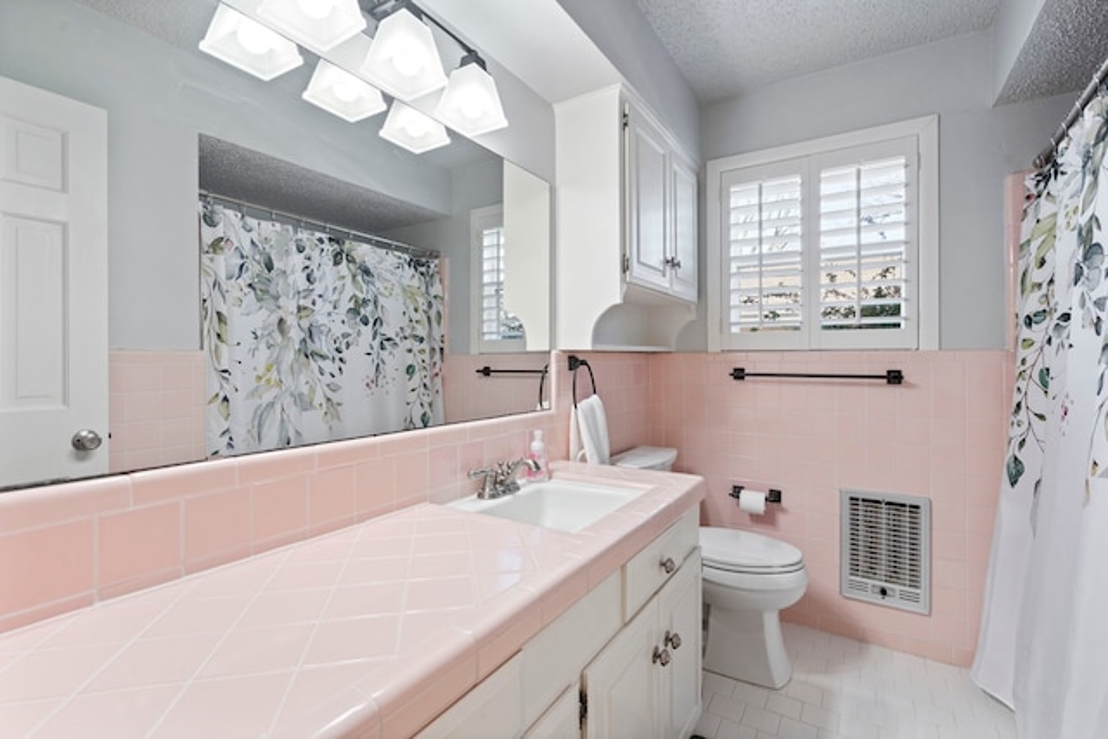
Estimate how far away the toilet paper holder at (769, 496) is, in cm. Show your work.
Edge pixels: (729, 491), (782, 497)
Physical size ≈ 24.5 cm
Apparent size = √((782 - 729)² + (497 - 491)²) = 53 px
Focal length ≈ 510 px
Distance from the camera = focal length · physical size / apparent size = 510 · 24.5 / 53 = 235.8 cm
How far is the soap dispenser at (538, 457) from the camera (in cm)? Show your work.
Edge pixels: (539, 428), (540, 480)
Physical size ≈ 15.9 cm
Apparent size = √((540 - 539)² + (480 - 428)²) = 52 px
Distance from the camera = focal length · physical size / apparent size = 510 · 15.9 / 52 = 155.9 cm
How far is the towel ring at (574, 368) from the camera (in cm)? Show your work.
Edge pixels: (569, 354), (576, 407)
Physical size ≈ 20.2 cm
Apparent size = √((576 - 569)² + (407 - 354)²) = 53 px
Distance from the camera = focal length · physical size / apparent size = 510 · 20.2 / 53 = 194.4 cm
